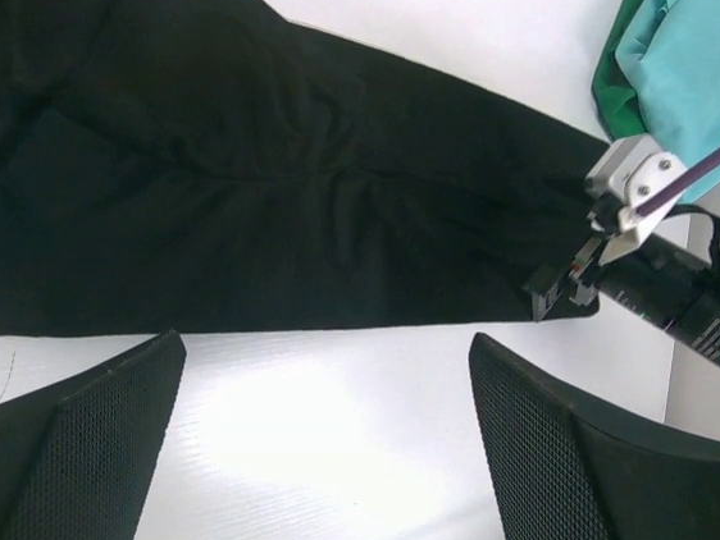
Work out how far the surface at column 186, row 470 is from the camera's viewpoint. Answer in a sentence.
Along the camera's viewing axis, the surface at column 186, row 470 is 32 cm out.
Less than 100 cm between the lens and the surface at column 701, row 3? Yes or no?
yes
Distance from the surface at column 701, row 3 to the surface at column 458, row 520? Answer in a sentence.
The distance of the surface at column 458, row 520 from the surface at column 701, row 3 is about 59 cm.
